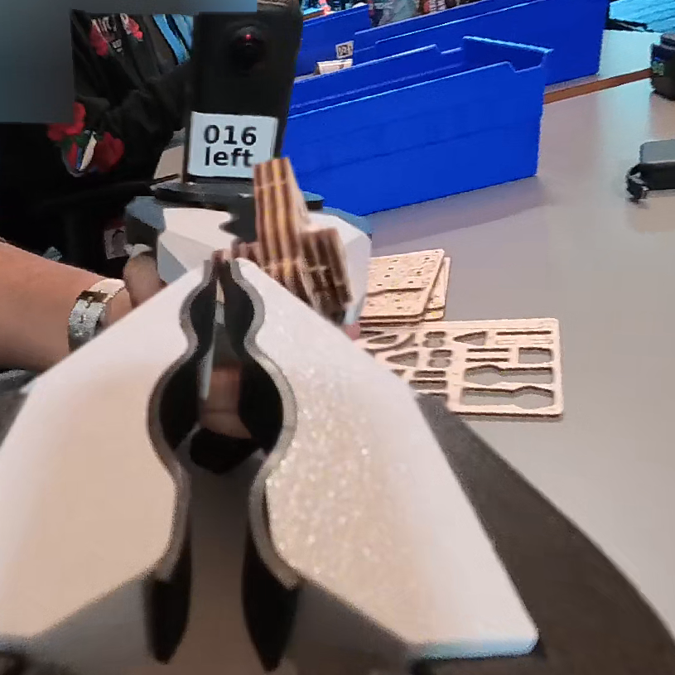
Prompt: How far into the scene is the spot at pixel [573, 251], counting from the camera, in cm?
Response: 47.5

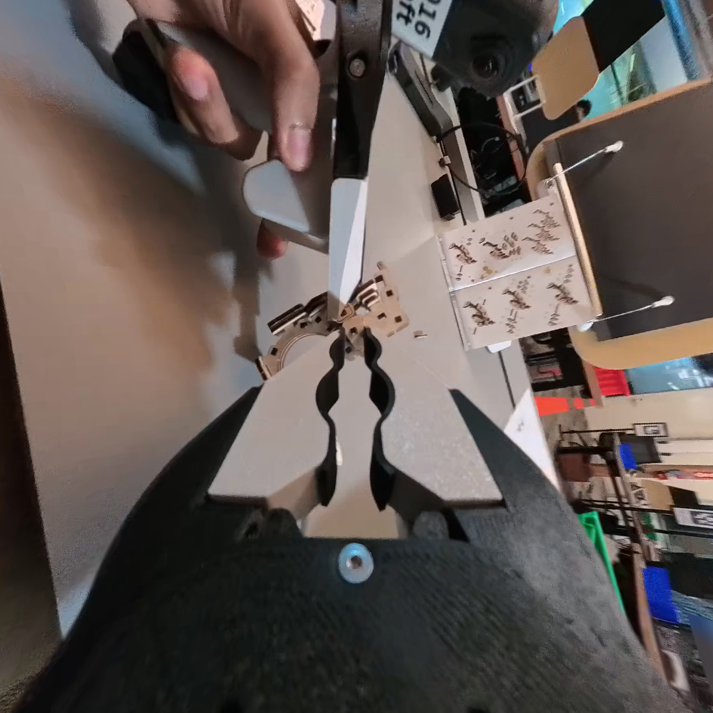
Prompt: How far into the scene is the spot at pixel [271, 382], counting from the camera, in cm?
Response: 9.7

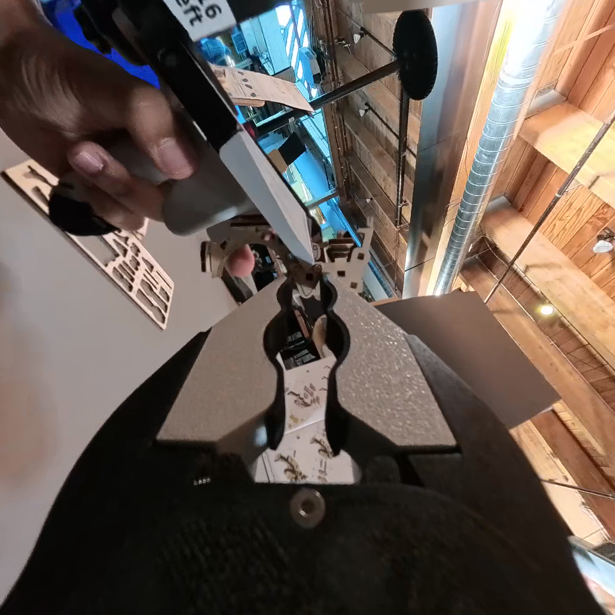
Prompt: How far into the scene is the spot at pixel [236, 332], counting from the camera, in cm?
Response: 9.5

